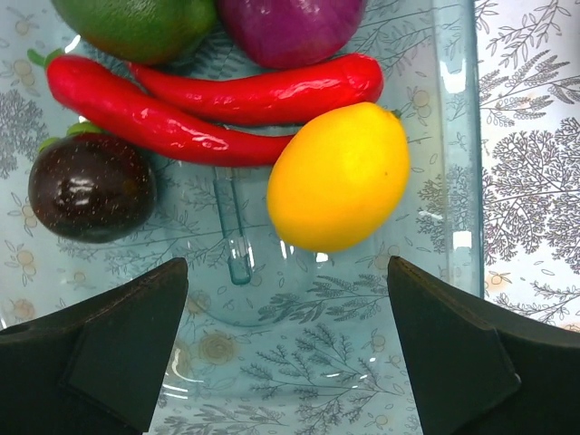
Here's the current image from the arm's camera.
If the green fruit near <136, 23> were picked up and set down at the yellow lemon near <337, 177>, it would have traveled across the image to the right.
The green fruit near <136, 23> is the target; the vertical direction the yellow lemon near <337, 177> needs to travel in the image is up.
